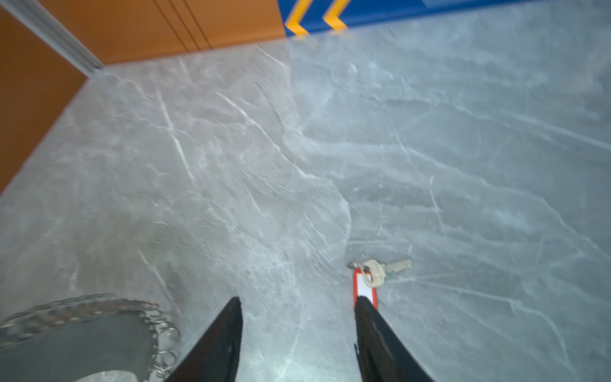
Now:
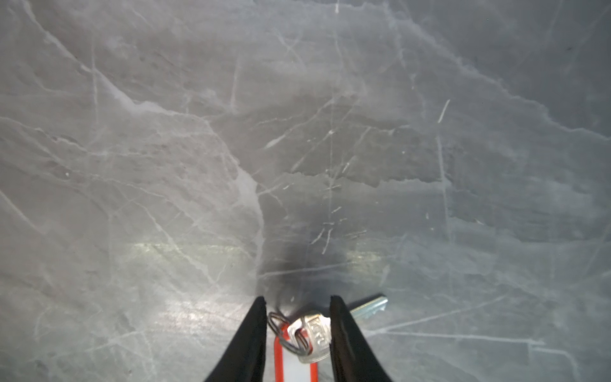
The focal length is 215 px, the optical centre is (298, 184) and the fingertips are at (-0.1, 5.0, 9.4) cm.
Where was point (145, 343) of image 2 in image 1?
[292, 268]
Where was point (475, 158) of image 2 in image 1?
[451, 199]
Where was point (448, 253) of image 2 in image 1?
[444, 242]
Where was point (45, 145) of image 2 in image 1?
[273, 187]
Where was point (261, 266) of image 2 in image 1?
[348, 238]
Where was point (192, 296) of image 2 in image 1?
[316, 248]
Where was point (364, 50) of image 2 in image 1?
[394, 159]
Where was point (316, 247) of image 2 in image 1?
[374, 232]
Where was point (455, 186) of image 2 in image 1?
[442, 210]
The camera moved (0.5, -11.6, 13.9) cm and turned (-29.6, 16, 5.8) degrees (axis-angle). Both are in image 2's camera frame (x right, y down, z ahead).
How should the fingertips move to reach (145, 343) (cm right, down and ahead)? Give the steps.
Same point in image 1: (292, 268)
Lens distortion: small
With the camera's turn undone = (292, 268) rotated by (29.6, -16, -5.8) degrees = (234, 157)
Shift in y = 157 − 343 = -186 px
Pixels from centre = 157 − 184 = -27 px
Depth = (focal length × move down − pixels from centre × move ahead) ÷ shift = (215 × (-11.6) − (-27) × 13.9) ÷ (-186) = (-2494 − (-375.3)) ÷ (-186) = -2118.7 ÷ (-186) = 11.4 cm
Right of the camera ≈ -8.1 cm
Down from the camera ≈ 7.9 cm
Offset = (right, down, depth) − fingertips = (-8.1, 7.9, 11.4) − (-0.1, 5.0, 9.4) = (-8.0, 2.9, 2.0) cm
Between the fingers? no
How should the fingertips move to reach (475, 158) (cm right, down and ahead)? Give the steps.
Same point in image 1: (451, 199)
Lens distortion: small
With the camera's turn undone = (451, 199) rotated by (29.6, -16, -5.8) degrees = (380, 74)
Shift in x = 380 − 475 = -95 px
Pixels from centre = 380 − 298 = 82 px
Depth = (focal length × move right − pixels from centre × move ahead) ÷ shift = (215 × 0.5 − 82 × 13.9) ÷ (-95) = (107.5 − 1139.8) ÷ (-95) = -1032.3 ÷ (-95) = 10.9 cm
Right of the camera ≈ 9.1 cm
Down from the camera ≈ -1.2 cm
Offset = (right, down, depth) − fingertips = (9.1, -1.2, 10.9) − (-0.1, 5.0, 9.4) = (9.2, -6.2, 1.5) cm
Between the fingers? no
